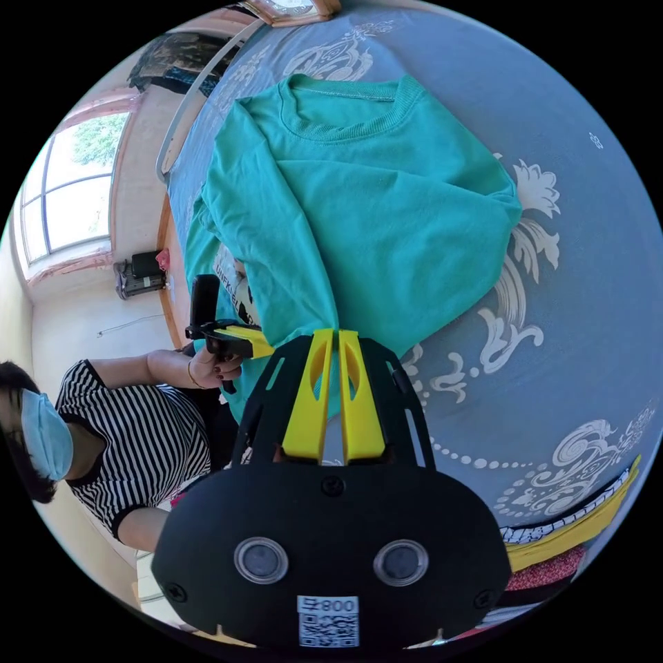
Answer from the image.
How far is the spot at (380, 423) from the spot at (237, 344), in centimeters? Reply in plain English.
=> The vector from the spot at (380, 423) to the spot at (237, 344) has a length of 22.7cm.
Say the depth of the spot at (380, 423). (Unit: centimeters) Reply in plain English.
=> From the viewpoint of this photo, the spot at (380, 423) is 6.8cm away.
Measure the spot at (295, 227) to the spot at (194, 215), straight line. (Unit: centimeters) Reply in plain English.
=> Measured point to point, the spot at (295, 227) and the spot at (194, 215) are 38.2cm apart.
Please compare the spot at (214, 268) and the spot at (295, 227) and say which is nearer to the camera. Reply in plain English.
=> In this photo, of the spot at (214, 268) and the spot at (295, 227), the one closer to the camera is the spot at (295, 227).
